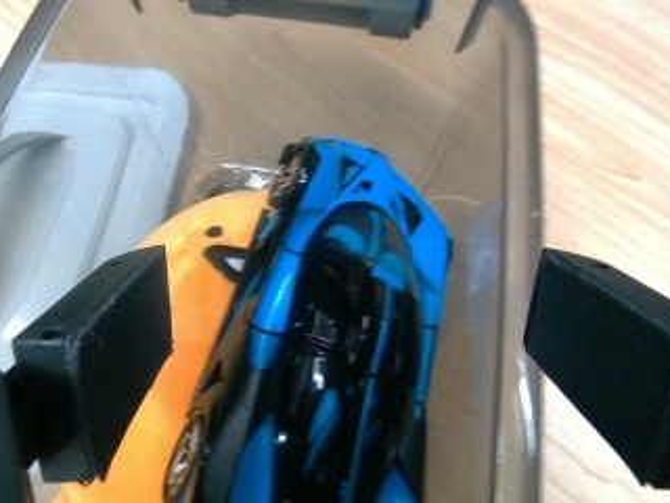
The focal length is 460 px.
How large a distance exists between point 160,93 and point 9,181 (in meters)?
0.108

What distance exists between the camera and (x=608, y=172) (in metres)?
0.280

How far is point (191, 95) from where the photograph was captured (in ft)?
0.953

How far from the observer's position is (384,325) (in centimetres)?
13.1

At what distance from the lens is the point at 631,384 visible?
7.7 cm

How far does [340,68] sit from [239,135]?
82 mm

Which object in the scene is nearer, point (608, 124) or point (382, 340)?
point (382, 340)

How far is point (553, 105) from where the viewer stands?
0.297 m

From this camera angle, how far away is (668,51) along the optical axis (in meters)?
0.316

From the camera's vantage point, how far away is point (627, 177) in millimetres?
279

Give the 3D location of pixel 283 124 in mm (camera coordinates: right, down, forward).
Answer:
(-33, -80, 284)

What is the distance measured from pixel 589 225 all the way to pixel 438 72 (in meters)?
0.133

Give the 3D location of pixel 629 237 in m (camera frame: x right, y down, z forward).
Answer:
(0.164, -0.008, 0.265)

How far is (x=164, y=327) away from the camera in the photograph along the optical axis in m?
0.092

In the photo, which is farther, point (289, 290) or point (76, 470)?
point (289, 290)

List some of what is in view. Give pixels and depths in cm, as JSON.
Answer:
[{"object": "blue toy car", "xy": [352, 346], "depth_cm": 12.5}]

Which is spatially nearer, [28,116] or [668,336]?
[668,336]

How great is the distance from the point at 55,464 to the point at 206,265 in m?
0.082
